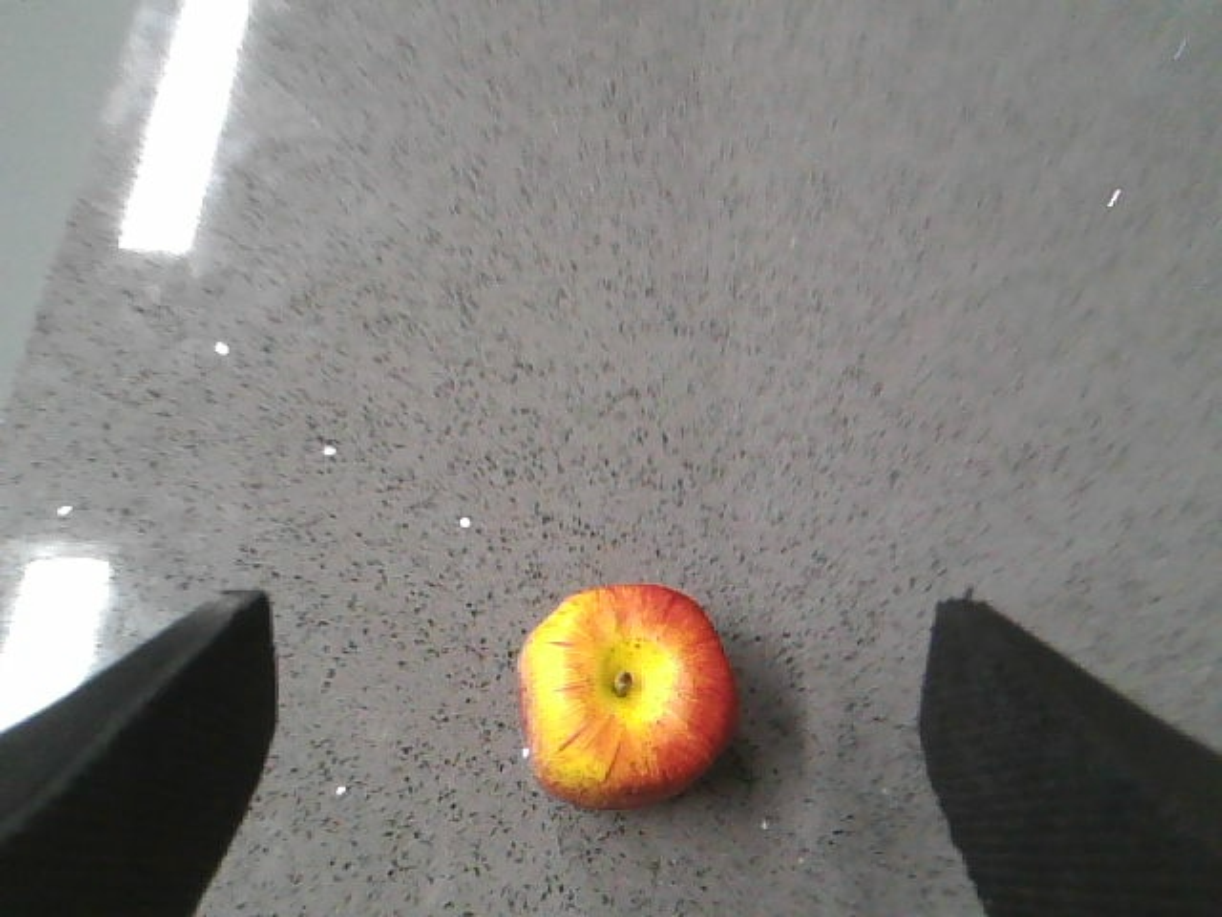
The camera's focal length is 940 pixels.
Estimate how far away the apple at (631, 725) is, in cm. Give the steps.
True span ≈ 6.5 cm
Endpoints: (617, 584), (639, 805)
Span in pixels = √((639 - 617)² + (805 - 584)²) = 222 px
Distance = focal length × true span / span in pixels = 940 × 6.5 / 222 = 27.5 cm
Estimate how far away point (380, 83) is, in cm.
47.5
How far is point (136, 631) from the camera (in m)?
0.35
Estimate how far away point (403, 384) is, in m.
0.40
